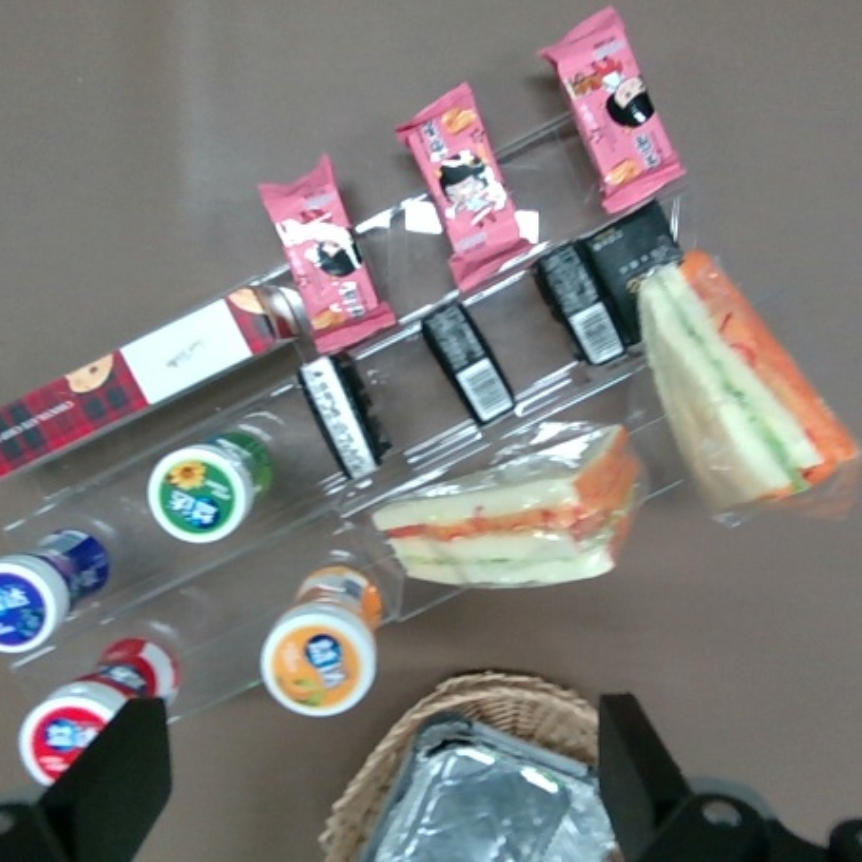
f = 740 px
> Is the sandwich at <545, 516> within 0.03 metres of the gripper's line of approach? Return a boolean.
False
> Tool tip moves 0.44 metres along its heading. Still short of the sandwich at <545, 516> afterwards? Return a boolean.
False
